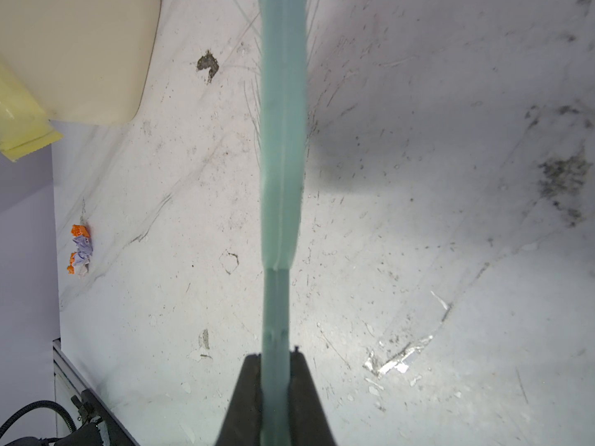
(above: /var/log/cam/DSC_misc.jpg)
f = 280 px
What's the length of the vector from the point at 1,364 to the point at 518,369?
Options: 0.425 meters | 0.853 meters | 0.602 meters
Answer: 0.853 meters
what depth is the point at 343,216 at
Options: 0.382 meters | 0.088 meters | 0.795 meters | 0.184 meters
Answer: 0.184 meters
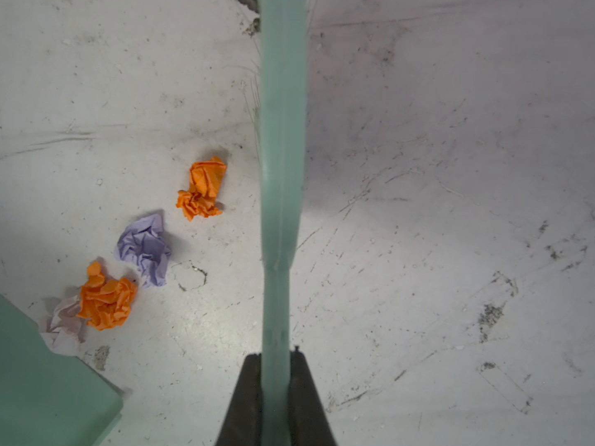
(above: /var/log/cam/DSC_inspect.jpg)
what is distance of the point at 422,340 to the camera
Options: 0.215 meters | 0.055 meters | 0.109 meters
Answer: 0.215 meters
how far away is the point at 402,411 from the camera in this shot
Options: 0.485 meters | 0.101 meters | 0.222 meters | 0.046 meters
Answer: 0.222 meters
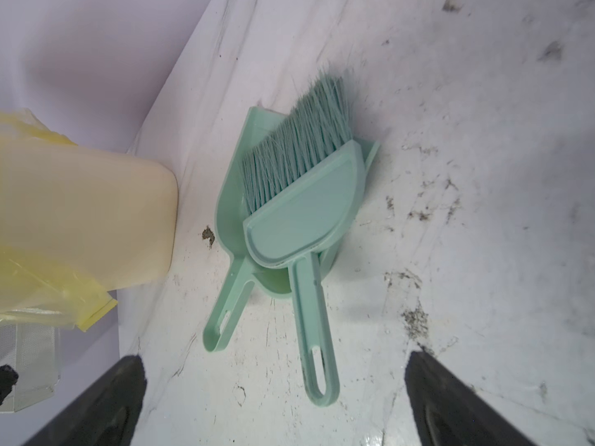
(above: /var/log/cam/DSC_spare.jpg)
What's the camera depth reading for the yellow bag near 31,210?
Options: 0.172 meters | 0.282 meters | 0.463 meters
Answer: 0.282 meters
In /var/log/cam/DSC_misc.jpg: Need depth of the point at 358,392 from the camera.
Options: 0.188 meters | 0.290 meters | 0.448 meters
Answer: 0.188 meters
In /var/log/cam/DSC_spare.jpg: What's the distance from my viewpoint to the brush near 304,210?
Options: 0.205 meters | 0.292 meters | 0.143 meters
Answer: 0.205 meters
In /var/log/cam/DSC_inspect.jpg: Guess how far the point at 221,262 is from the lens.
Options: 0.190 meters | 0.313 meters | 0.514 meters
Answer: 0.190 meters
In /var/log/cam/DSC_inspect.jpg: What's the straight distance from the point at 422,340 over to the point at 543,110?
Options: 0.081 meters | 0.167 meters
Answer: 0.167 meters
